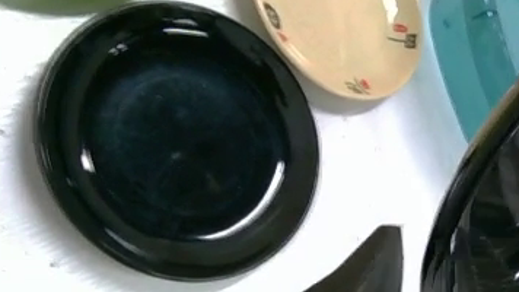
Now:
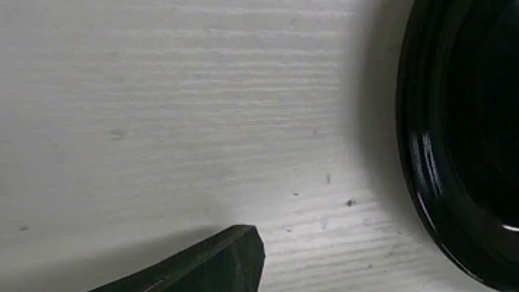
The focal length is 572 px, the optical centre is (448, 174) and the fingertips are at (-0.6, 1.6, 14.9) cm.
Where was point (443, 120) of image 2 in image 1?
[102, 194]
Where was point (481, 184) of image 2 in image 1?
[156, 224]
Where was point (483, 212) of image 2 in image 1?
[165, 241]
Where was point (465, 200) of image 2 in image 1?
[146, 238]
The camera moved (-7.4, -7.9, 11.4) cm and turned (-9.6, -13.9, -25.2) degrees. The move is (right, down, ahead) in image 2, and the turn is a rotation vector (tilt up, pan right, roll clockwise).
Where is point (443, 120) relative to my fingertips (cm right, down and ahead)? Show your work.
Same point in image 1: (102, 194)
Lens distortion: small
Corrected for the turn = (102, 194) rotated by (9.6, 13.9, 25.2) degrees = (302, -7)
Shift in x = 302 - 443 = -141 px
Pixels from centre = 302 - 448 = -146 px
Depth = (focal length * move right - pixels from centre * move ahead) / shift = (572 * (-7.4) - (-146) * 11.4) / (-141) = (-4232.8 - (-1664.4)) / (-141) = -2568.4 / (-141) = 18.2 cm
Right of the camera = (x - centre x) * depth / focal length = (443 - 448) * 18.2 / 572 = -0.2 cm
Down from the camera = (y - centre y) * depth / focal length = (120 - 174) * 18.2 / 572 = -1.7 cm
Offset = (right, down, depth) - fingertips = (-0.2, -1.7, 18.2) - (-0.6, 1.6, 14.9) = (0.4, -3.3, 3.3) cm
Is that point where the fingertips would close? no
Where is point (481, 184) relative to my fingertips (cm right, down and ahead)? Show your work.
Same point in image 1: (156, 224)
Lens distortion: small
Corrected for the turn = (156, 224) rotated by (9.6, 13.9, 25.2) degrees = (334, 39)
Shift in x = 334 - 481 = -147 px
Pixels from centre = 334 - 448 = -114 px
Depth = (focal length * move right - pixels from centre * move ahead) / shift = (572 * (-7.4) - (-114) * 11.4) / (-147) = (-4232.8 - (-1299.6)) / (-147) = -2933.2 / (-147) = 20.0 cm
Right of the camera = (x - centre x) * depth / focal length = (481 - 448) * 20.0 / 572 = 1.2 cm
Down from the camera = (y - centre y) * depth / focal length = (184 - 174) * 20.0 / 572 = 0.3 cm
Offset = (right, down, depth) - fingertips = (1.2, 0.3, 20.0) - (-0.6, 1.6, 14.9) = (1.8, -1.3, 5.1) cm
Is that point where the fingertips would close? no
